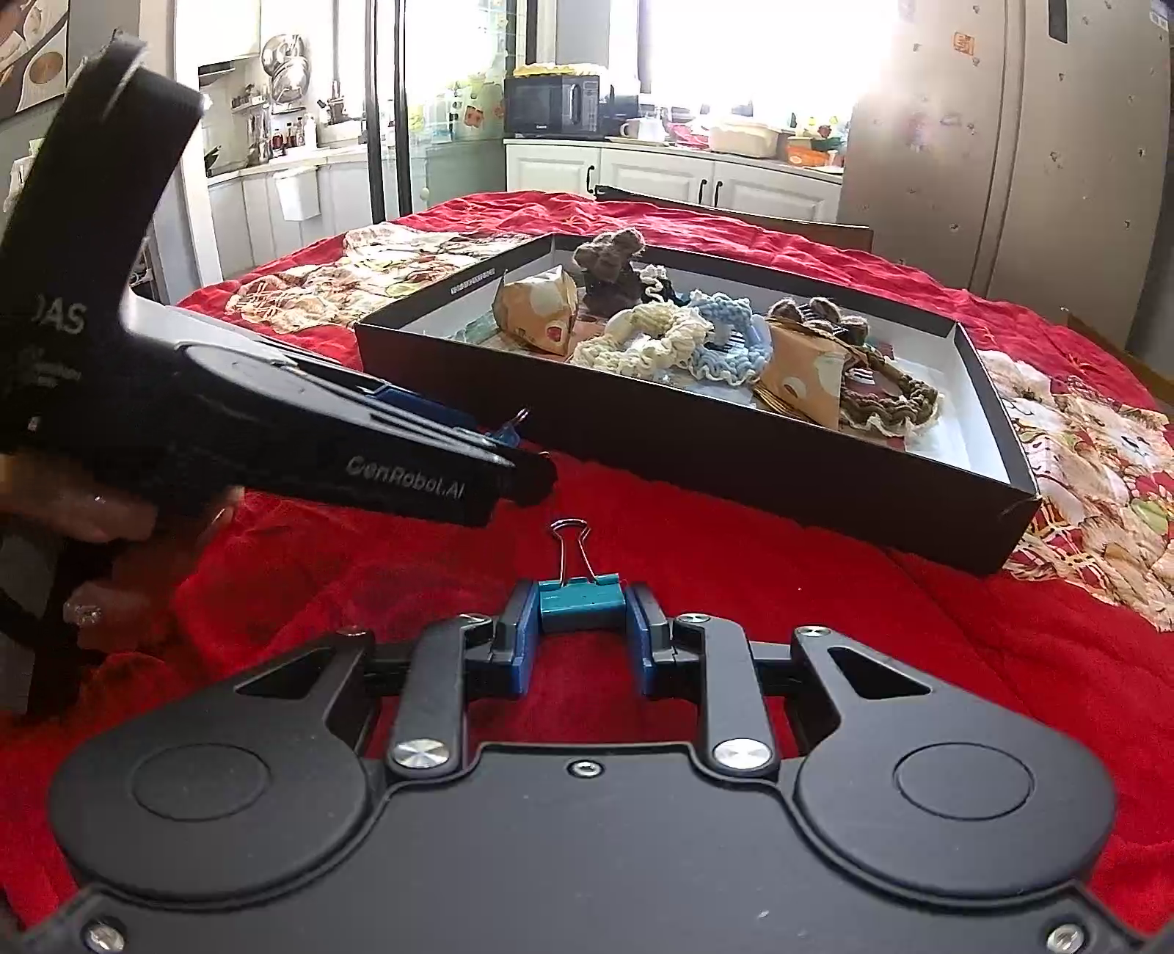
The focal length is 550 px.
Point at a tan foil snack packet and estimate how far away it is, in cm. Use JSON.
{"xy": [536, 310], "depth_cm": 29.1}
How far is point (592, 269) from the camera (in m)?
0.328
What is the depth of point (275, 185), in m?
2.560
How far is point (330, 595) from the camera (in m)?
0.164
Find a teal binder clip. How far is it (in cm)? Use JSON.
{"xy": [588, 601], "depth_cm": 13.6}
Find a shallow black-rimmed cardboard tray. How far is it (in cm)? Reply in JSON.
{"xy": [955, 501], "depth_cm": 16.7}
